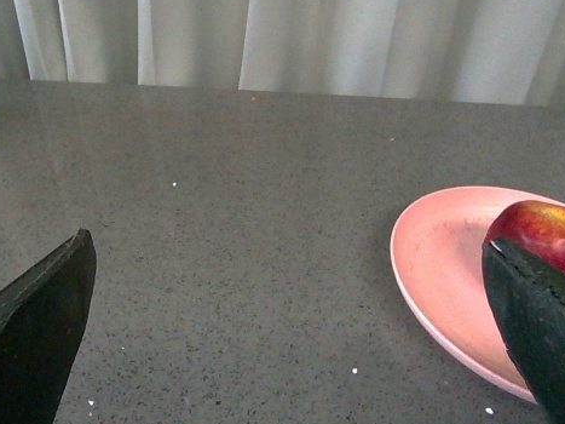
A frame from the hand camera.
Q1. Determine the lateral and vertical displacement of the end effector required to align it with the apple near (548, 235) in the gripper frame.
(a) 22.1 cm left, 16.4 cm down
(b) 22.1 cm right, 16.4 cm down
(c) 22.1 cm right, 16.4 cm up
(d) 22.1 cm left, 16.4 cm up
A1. b

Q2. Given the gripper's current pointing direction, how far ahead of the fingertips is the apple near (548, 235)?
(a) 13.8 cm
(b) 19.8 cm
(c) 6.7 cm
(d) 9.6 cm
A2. b

